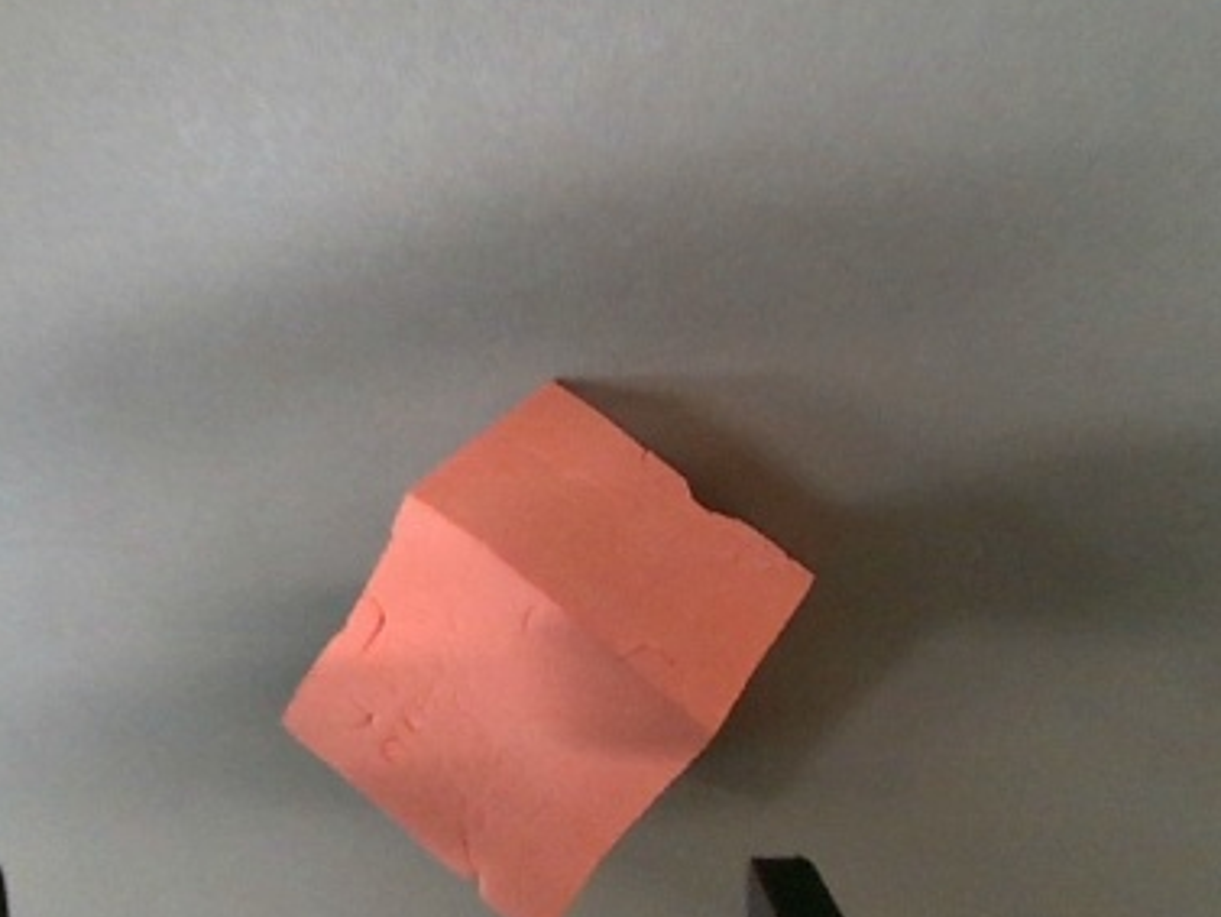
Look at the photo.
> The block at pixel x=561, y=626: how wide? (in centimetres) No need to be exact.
Approximately 6 cm.
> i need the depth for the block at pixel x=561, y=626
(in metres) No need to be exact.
Approximately 0.18 m.
